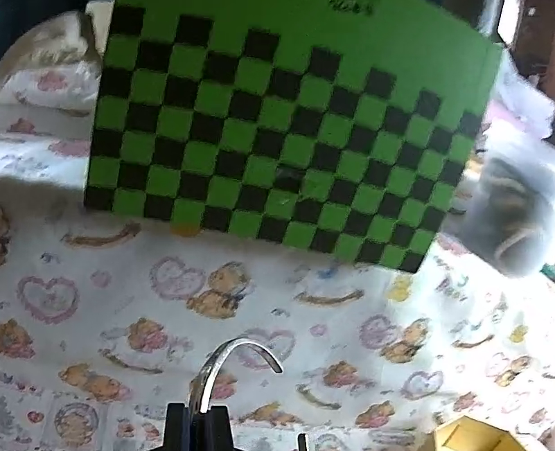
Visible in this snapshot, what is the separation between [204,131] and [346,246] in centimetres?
8.7

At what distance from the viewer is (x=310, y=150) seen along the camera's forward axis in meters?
0.182

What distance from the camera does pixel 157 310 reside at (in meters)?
0.224

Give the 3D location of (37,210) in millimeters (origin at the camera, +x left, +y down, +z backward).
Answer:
(118, -11, -189)

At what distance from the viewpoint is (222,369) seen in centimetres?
25.1

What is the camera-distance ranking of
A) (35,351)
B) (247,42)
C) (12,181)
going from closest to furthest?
(247,42), (12,181), (35,351)

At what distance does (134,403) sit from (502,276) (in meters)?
0.275

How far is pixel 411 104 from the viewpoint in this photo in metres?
0.181

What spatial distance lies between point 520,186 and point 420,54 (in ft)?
0.520

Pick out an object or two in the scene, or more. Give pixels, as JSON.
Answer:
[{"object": "silver open bangle", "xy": [206, 385]}]

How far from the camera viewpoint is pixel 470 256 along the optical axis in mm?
281

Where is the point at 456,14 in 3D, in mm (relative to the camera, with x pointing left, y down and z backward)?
(-113, -131, -221)

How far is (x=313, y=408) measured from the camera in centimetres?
28.2

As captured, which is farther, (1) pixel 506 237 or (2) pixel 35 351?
(1) pixel 506 237

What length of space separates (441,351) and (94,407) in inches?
9.50

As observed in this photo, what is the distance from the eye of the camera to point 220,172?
17.9cm

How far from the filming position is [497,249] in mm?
292

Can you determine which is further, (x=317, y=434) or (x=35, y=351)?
(x=317, y=434)
